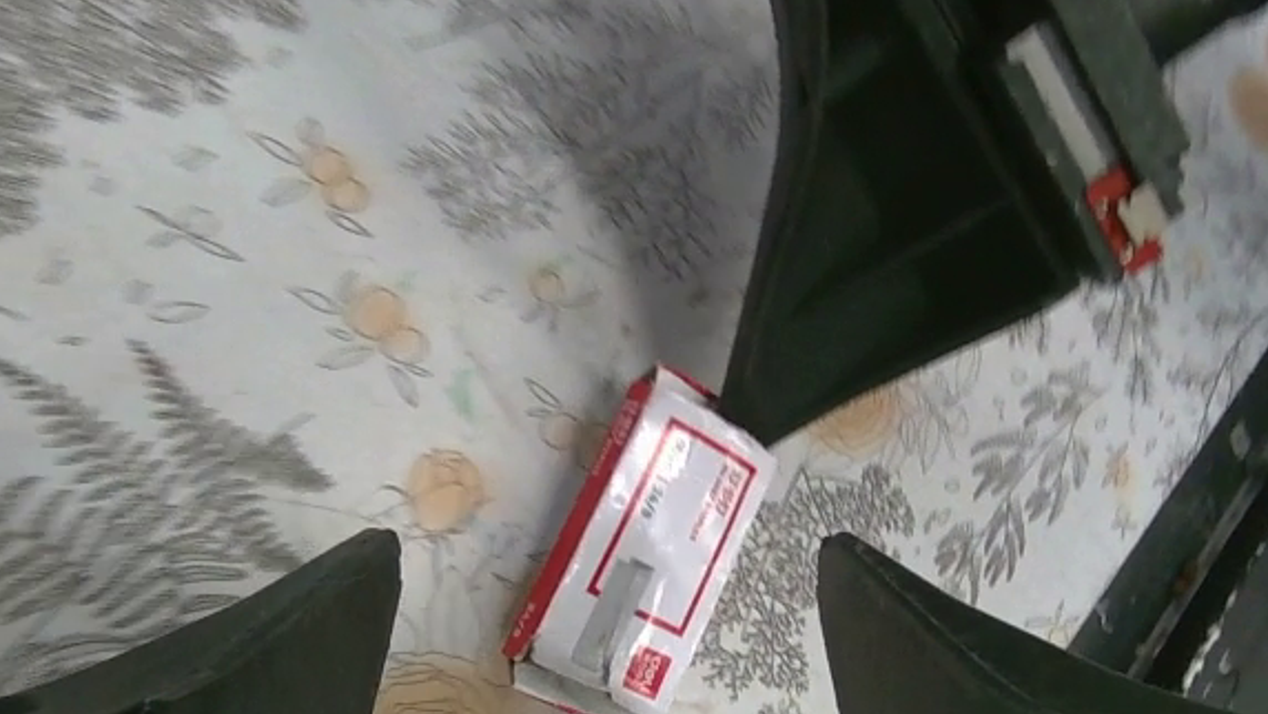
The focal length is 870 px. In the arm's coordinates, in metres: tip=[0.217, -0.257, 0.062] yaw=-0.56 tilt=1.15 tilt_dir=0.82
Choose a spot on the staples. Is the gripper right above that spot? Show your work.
Staples: at (643, 544)
Where the gripper would land: (533, 569)
Offset right in the image ≈ 0.022 m
Offset up in the image ≈ 0.006 m
Image right, in the arm's axes = (cos(yaw), sin(yaw)) = (cos(-0.56), sin(-0.56)) = (0.847, -0.531)
Image up, in the arm's axes = (-sin(yaw), cos(yaw)) = (0.531, 0.847)
Move = offset right × image right + offset up × image up = 0.022 × (0.847, -0.531) + 0.006 × (0.531, 0.847) = (0.022, -0.007) m
Target = tip + move = (0.217, -0.257) + (0.022, -0.007) = (0.239, -0.264) m
Distance to move = √(0.022² + (-0.007)²) = 0.023 m
Lined up (within 0.02 m)? 0.023 ≥ 0.02, so no
